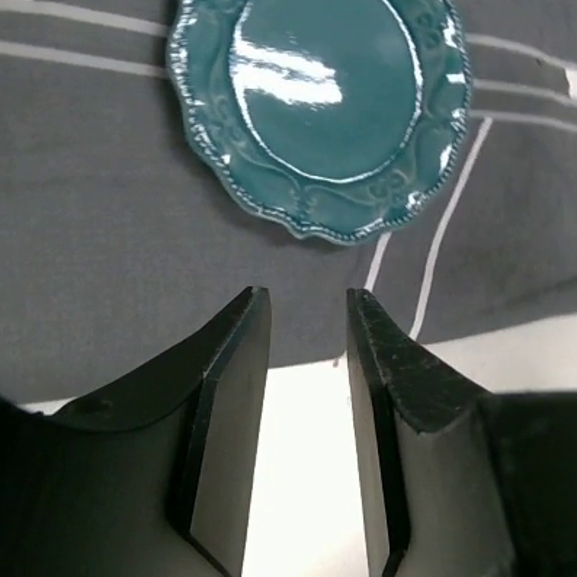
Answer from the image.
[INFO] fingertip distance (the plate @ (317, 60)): 9.1 inches.
